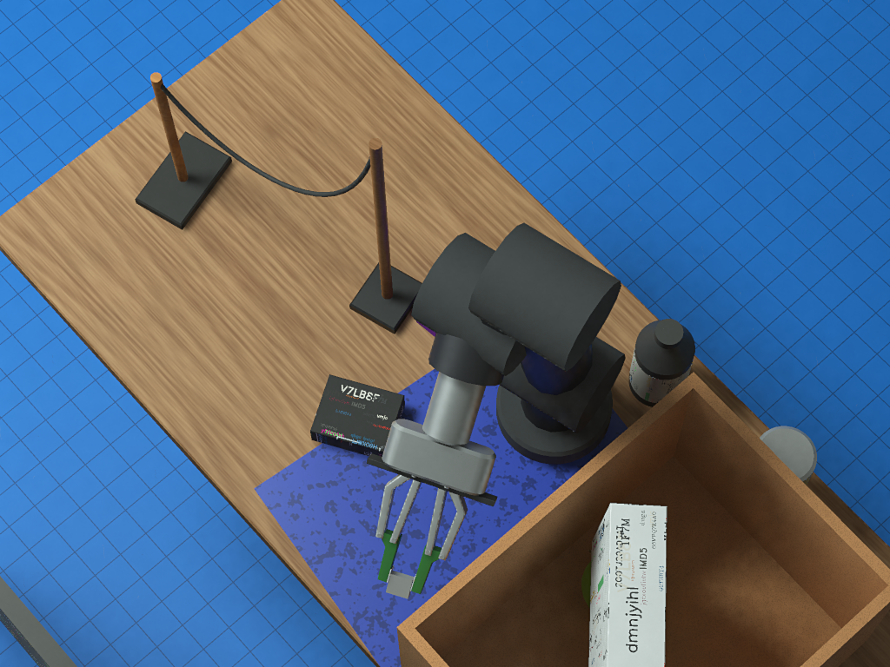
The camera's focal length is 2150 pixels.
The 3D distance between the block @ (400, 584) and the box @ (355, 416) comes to 0.9 ft.
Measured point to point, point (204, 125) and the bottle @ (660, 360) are 2.1 ft apart.
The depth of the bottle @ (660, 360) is 7.6 ft.
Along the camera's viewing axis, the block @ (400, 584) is 7.1 ft out.
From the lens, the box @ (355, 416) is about 7.8 ft away.
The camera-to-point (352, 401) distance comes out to 7.8 ft.
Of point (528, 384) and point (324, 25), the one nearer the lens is point (528, 384).
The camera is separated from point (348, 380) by 7.8 ft.
